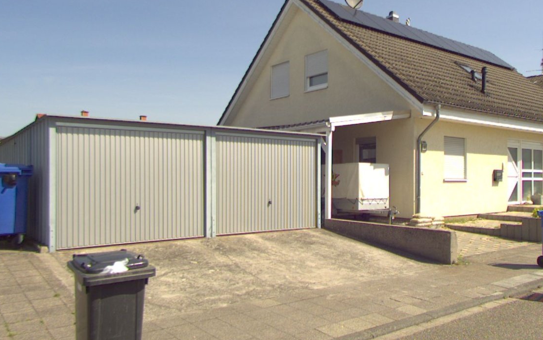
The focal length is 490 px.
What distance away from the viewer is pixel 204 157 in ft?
30.5

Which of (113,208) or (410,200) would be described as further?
(410,200)

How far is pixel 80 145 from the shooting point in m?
8.03

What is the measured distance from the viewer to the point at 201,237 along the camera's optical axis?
917 cm

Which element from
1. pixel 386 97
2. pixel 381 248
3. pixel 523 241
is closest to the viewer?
pixel 381 248

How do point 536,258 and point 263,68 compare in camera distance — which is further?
point 263,68

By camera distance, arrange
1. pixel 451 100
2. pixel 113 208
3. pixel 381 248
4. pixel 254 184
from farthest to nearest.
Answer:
pixel 451 100
pixel 254 184
pixel 381 248
pixel 113 208

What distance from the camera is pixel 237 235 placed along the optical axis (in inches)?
379

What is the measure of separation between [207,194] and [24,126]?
343 cm

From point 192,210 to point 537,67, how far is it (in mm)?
42349

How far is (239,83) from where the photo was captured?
63.6 ft

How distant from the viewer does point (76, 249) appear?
311 inches

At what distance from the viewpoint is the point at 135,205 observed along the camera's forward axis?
8.50 m

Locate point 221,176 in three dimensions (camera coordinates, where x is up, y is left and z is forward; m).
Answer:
(-0.12, 0.96, 9.49)

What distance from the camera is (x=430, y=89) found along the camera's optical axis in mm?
13036

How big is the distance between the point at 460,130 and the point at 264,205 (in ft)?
23.9

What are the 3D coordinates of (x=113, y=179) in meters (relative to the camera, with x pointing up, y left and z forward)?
(-0.15, 2.63, 8.31)

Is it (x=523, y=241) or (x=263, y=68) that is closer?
(x=523, y=241)

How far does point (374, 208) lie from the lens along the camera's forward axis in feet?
40.7

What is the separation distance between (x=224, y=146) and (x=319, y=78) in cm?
791

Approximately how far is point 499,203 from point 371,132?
16.6 ft

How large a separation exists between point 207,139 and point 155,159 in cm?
110

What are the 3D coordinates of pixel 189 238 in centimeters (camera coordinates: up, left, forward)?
(-121, 148, 902)
